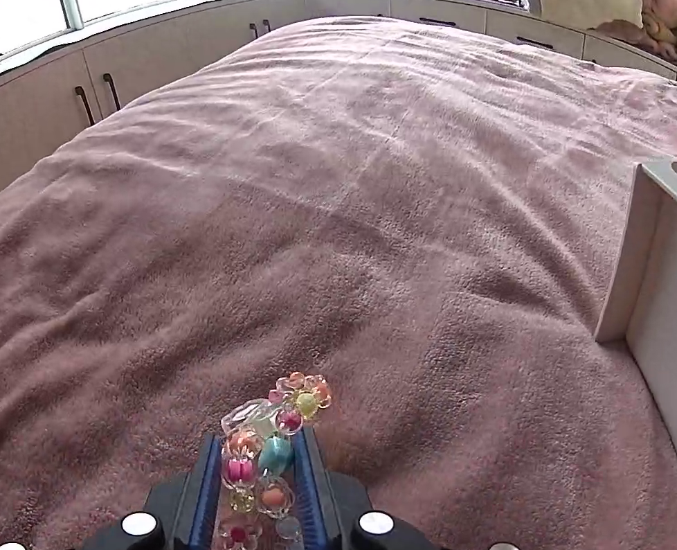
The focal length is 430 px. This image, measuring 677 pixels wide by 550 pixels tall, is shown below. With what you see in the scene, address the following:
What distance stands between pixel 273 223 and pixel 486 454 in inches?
6.26

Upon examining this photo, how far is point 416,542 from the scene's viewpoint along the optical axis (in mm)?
71

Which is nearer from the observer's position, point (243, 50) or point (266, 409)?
point (266, 409)

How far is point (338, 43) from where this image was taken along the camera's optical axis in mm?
525

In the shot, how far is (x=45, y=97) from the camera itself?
685mm

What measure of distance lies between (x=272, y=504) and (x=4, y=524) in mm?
116

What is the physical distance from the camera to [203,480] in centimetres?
8.8

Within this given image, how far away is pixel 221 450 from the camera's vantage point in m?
0.106

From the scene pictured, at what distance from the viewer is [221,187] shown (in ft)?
0.851

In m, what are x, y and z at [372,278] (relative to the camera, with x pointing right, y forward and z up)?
(0.016, 0.202, -0.002)

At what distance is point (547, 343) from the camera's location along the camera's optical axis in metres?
0.174

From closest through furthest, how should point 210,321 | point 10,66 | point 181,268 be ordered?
point 210,321, point 181,268, point 10,66

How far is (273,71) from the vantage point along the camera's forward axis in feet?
1.443

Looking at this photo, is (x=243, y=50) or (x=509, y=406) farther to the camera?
(x=243, y=50)

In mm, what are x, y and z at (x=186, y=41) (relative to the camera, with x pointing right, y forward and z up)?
(-384, 1008, 670)

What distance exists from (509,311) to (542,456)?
0.235 ft

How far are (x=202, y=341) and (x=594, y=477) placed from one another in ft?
0.573

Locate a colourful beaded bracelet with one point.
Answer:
(264, 497)
